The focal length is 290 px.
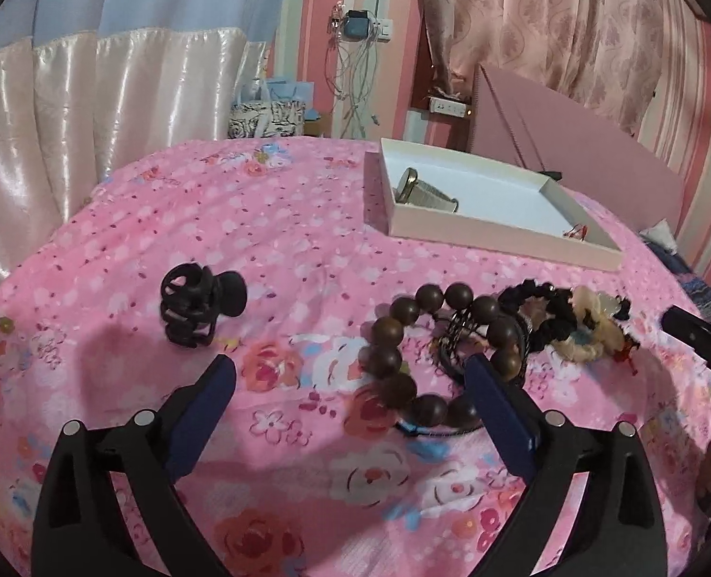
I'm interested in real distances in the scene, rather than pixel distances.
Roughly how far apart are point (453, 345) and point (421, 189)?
0.566 ft

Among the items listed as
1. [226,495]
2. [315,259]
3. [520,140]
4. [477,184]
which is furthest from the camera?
[520,140]

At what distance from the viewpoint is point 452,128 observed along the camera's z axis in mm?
1038

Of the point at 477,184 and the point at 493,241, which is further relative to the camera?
the point at 477,184

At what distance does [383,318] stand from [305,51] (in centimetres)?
112.0

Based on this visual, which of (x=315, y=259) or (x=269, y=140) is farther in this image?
(x=269, y=140)

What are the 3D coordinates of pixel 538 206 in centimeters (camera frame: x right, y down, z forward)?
(29.6, -12.9, 39.7)

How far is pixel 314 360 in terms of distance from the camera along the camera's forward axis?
0.529 ft

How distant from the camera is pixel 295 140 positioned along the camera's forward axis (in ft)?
1.460

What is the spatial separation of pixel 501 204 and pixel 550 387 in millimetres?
292

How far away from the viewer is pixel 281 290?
0.655ft

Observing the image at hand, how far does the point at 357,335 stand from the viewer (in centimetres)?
18.0

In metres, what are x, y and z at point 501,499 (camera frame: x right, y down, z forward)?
(0.072, 0.105, 0.104)

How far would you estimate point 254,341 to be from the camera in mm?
165

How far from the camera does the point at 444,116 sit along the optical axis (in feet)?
3.299

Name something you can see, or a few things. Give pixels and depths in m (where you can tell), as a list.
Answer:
- brown bead bracelet (425, 349)
- satin curtain (85, 115)
- white tray (492, 232): 0.261 m
- black scrunchie (540, 311): 0.194 m
- watch (422, 194): 0.281 m

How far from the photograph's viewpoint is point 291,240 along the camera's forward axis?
0.244 metres

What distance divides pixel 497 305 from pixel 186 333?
186 mm
